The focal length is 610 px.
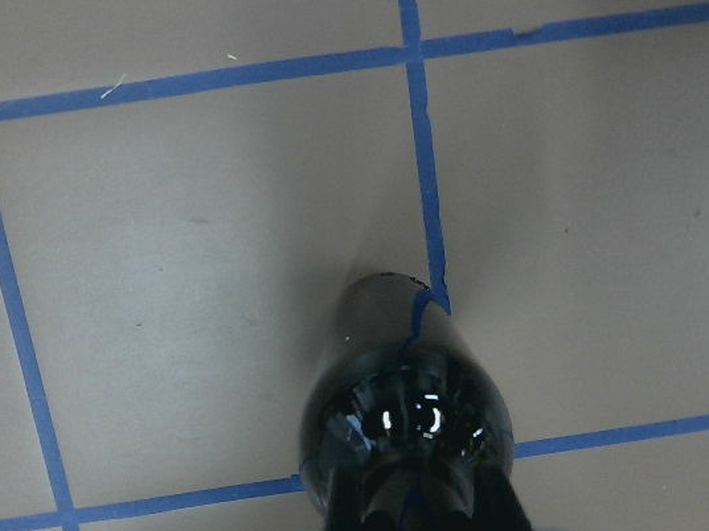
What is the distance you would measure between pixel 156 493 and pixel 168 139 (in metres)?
0.212

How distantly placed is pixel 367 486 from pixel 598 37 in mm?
276

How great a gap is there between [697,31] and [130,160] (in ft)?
1.044

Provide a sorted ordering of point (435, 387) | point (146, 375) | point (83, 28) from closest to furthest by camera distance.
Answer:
point (435, 387) → point (83, 28) → point (146, 375)

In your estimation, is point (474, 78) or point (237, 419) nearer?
point (474, 78)

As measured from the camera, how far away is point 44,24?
32.8cm

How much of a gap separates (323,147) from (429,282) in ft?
0.318

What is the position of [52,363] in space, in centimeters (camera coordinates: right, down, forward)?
(-17.6, 5.7, 35.9)

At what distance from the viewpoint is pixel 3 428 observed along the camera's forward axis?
1.198 feet

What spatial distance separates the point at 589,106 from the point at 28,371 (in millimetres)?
354

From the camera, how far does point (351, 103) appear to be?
1.103 feet

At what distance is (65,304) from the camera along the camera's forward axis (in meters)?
0.353

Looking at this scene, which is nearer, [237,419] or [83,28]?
[83,28]

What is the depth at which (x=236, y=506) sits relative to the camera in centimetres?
37.5

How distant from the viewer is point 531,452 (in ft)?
1.217

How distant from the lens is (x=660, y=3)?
32.9cm

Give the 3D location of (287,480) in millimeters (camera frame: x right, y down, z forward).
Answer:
(-41, 132, 373)

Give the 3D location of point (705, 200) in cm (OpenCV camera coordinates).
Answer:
(20.2, -3.8, 34.6)

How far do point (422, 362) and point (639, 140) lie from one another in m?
0.218

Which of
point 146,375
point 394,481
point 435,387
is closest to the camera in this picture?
point 394,481

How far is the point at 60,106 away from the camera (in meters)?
0.335

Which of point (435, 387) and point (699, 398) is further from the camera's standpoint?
point (699, 398)

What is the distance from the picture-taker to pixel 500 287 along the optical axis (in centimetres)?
35.4
